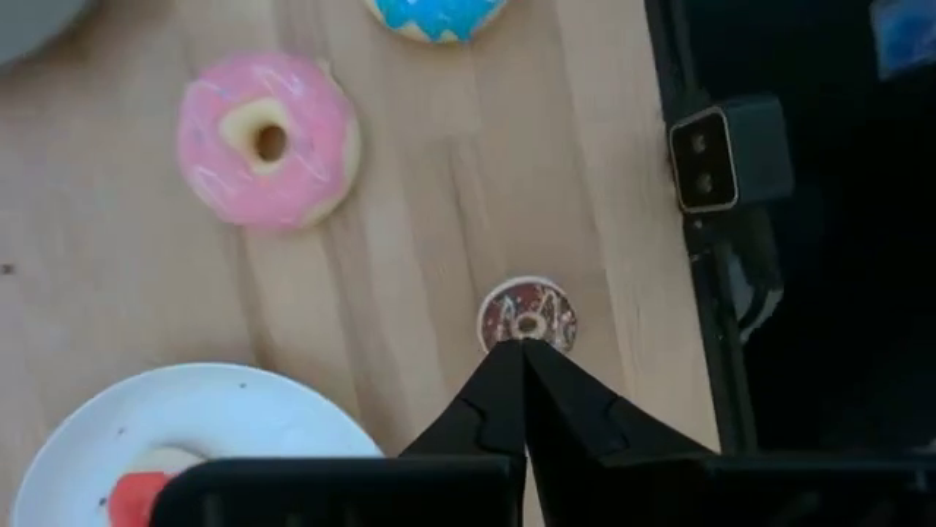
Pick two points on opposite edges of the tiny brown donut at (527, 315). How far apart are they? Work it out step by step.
Real span ≈ 4.8 cm
Edge pixels: (479, 312), (575, 316)
Span in pixels = √((575 − 479)² + (316 − 312)²) = 96 px
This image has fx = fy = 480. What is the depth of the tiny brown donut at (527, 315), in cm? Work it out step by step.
Depth = focal length × real span ÷ span in pixels = 480 × 4.8 ÷ 96 = 24.0 cm
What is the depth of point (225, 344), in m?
0.248
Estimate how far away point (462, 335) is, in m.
0.253
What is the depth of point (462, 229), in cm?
25.0
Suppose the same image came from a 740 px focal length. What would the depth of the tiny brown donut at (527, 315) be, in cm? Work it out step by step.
Depth = focal length × real span ÷ span in pixels = 740 × 4.8 ÷ 96 = 37.0 cm
